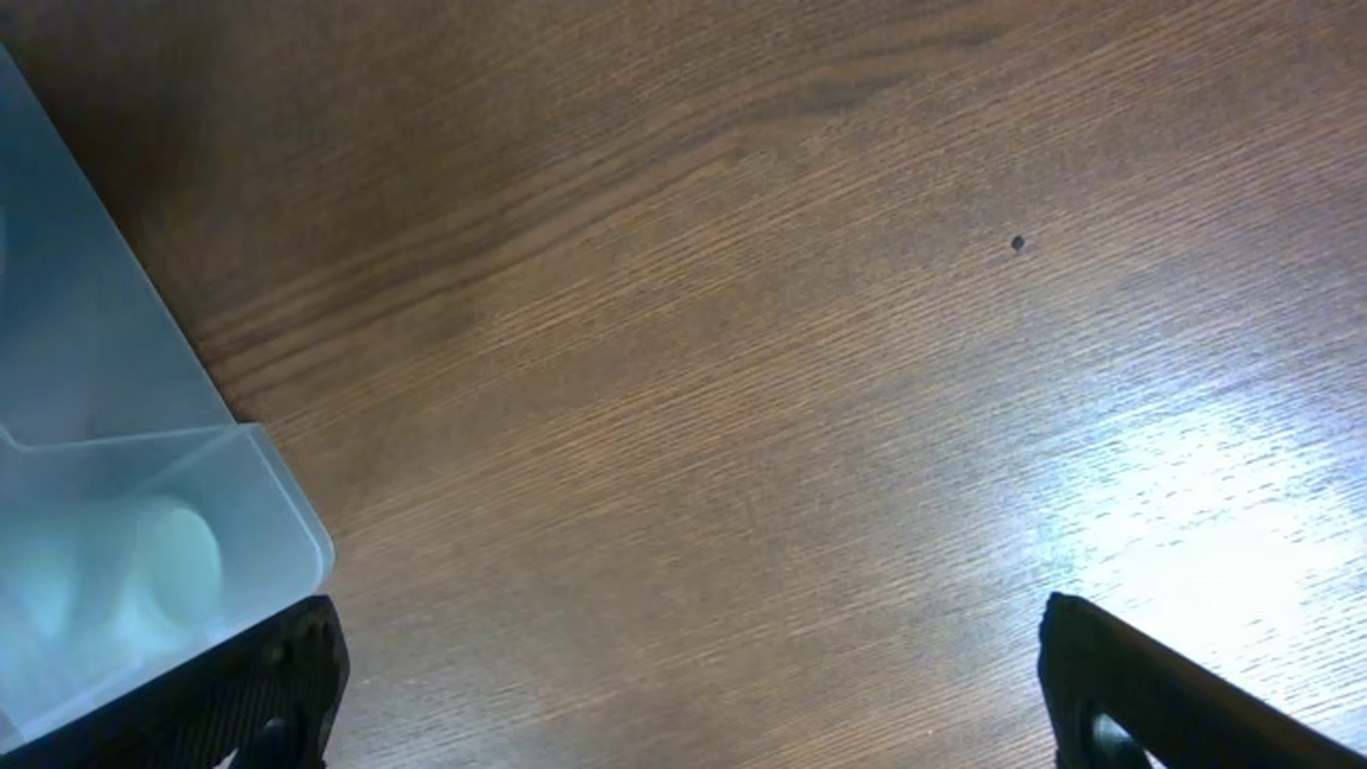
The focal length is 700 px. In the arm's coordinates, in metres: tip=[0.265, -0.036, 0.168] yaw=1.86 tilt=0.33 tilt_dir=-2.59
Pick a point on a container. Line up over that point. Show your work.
Container: pixel (163, 537)
Going straight down, the gripper lands at: (719, 423)
Gap right in the image ≈ -0.242 m
Gap up in the image ≈ -0.057 m
Image right, in the arm's axes = (cos(yaw), sin(yaw)) = (cos(1.86), sin(1.86)) = (-0.285, 0.958)
Image up, in the arm's axes = (-sin(yaw), cos(yaw)) = (-0.958, -0.285)
Move = gap right × image right + gap up × image up = -0.242 × (-0.285, 0.958) + (-0.057) × (-0.958, -0.285) = (0.124, -0.216) m
New position = tip + move = (0.265, -0.036) + (0.124, -0.216) = (0.389, -0.252) m
Length of the move = √(0.124² + (-0.216)²) = 0.249 m
Already lined up (within 0.02 m)? 0.249 ≥ 0.02, so no
